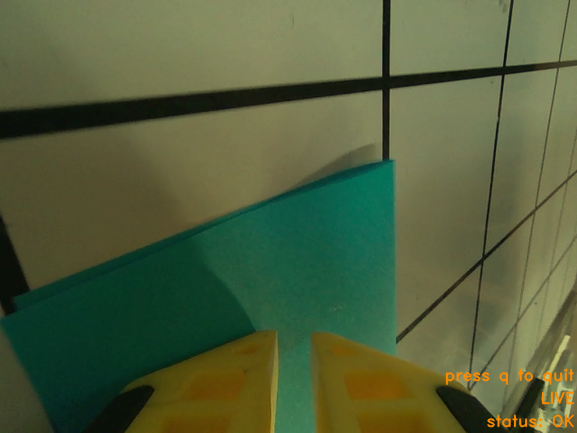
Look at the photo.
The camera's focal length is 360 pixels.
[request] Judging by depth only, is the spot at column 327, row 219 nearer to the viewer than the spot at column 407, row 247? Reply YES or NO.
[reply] YES
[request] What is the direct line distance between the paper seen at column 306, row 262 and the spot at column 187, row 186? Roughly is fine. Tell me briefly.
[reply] Roughly 39 millimeters in a straight line.
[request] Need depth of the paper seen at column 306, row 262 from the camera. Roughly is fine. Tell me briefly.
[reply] 94 millimeters, roughly.
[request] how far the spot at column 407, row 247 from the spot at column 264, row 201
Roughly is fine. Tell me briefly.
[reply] Somewhere around 75 millimeters.
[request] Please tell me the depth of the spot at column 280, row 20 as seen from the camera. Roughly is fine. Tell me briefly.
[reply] Roughly 76 millimeters from the viewpoint.
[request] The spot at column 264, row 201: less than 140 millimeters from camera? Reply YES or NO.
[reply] YES
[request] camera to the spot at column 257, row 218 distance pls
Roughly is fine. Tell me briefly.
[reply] 81 millimeters from the camera.
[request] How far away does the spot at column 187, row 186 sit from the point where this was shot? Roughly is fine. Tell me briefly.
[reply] That's 69 millimeters.
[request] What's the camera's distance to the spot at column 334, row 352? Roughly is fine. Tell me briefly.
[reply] Close to 78 millimeters.
